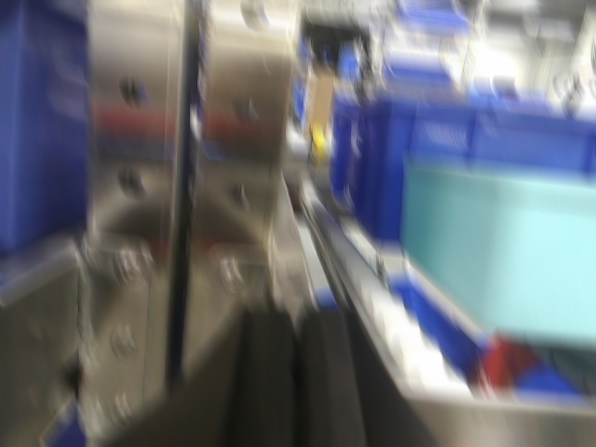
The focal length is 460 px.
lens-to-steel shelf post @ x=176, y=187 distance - 0.253 meters
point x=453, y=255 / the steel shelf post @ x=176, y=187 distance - 0.235 meters
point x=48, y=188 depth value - 0.292 meters
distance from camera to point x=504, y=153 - 0.523 meters
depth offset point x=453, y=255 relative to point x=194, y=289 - 0.095 meters
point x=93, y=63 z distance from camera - 0.236 meters
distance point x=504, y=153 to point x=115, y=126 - 0.436 meters
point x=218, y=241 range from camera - 0.270 meters
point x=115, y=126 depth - 0.245 meters
